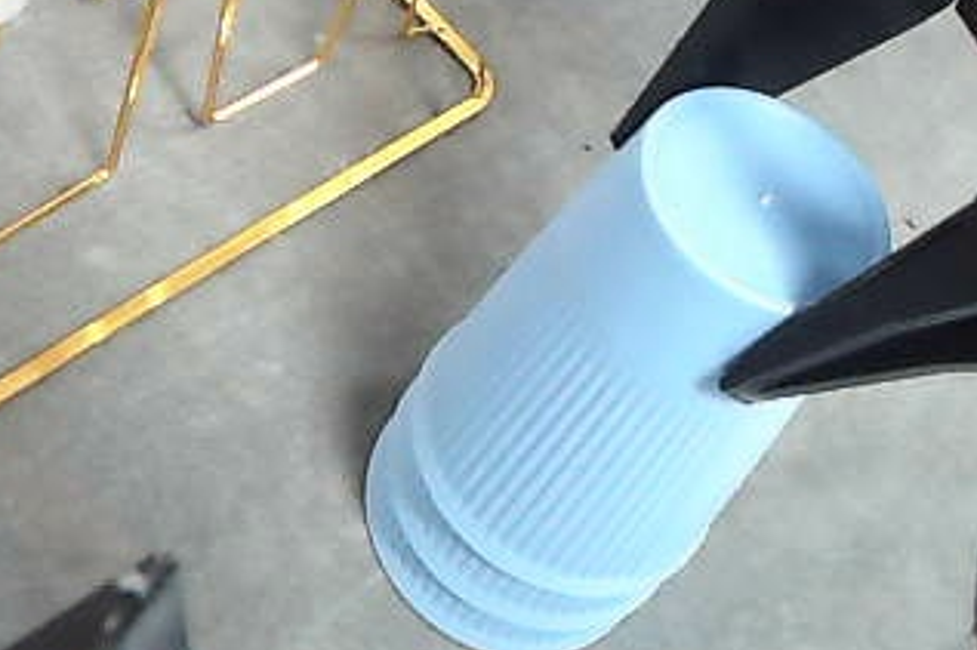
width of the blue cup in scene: 0.067 meters.
